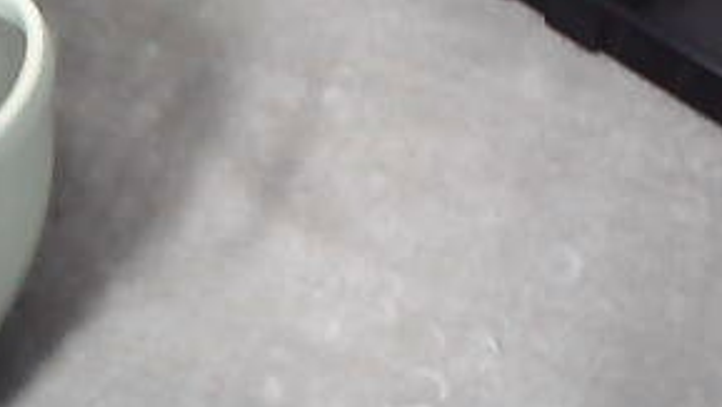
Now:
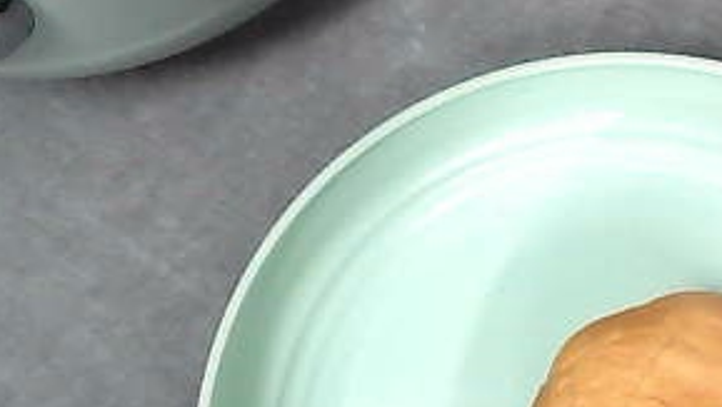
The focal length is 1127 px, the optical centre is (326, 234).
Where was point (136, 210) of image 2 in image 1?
out of view
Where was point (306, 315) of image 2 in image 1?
out of view
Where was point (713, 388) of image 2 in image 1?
out of view
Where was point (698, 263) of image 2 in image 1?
out of view
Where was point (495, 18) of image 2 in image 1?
out of view
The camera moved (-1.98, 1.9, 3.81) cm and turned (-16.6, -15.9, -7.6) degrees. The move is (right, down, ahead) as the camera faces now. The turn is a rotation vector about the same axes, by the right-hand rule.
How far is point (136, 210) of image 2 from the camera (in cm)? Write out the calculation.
In image 1: out of view, so can't triangulate
Depth ≈ 34.4 cm
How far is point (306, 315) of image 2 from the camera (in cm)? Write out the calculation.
In image 1: out of view, so can't triangulate
Depth ≈ 30.6 cm
